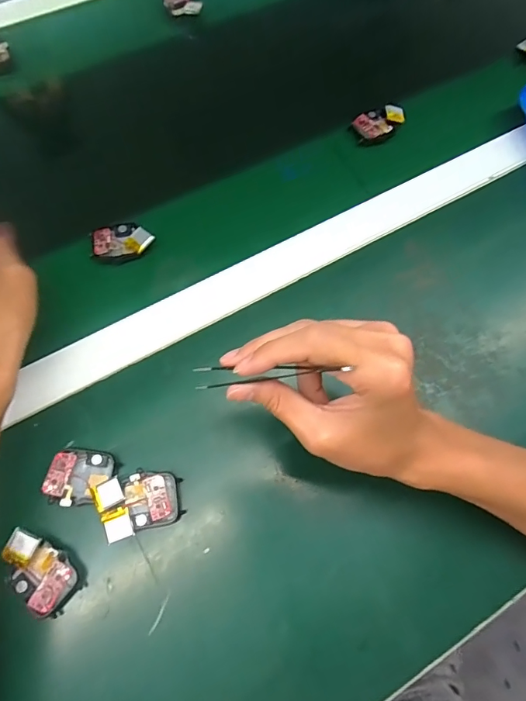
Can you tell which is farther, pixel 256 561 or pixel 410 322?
pixel 410 322

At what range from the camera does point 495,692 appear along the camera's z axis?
87.9 centimetres

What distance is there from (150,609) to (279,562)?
0.10m

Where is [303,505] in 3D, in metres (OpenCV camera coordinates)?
(0.031, 0.118, 0.332)

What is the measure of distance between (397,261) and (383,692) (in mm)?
336

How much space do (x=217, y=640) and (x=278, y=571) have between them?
0.196 feet

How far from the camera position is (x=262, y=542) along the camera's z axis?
0.32m

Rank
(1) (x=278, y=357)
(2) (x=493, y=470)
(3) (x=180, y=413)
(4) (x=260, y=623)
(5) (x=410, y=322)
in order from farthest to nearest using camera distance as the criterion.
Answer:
(5) (x=410, y=322), (3) (x=180, y=413), (4) (x=260, y=623), (2) (x=493, y=470), (1) (x=278, y=357)

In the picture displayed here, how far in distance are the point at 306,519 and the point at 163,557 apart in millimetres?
107

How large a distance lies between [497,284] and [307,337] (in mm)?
271

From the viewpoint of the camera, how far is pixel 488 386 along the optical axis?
0.37 meters

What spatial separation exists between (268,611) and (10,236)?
344mm

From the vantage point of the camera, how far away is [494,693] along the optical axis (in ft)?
2.88

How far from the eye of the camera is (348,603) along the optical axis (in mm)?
313

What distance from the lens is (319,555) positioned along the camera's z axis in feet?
1.06

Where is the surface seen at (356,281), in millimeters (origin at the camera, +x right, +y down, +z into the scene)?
(85, -63, 400)

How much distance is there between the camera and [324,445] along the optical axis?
25.4 centimetres

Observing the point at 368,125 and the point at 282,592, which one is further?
the point at 368,125

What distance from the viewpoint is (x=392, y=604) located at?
0.32 m

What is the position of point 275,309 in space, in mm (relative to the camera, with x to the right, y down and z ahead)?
(11, -36, 393)

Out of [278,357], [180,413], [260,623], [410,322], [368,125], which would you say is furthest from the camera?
[368,125]

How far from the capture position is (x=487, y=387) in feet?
1.22

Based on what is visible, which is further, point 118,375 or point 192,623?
point 118,375
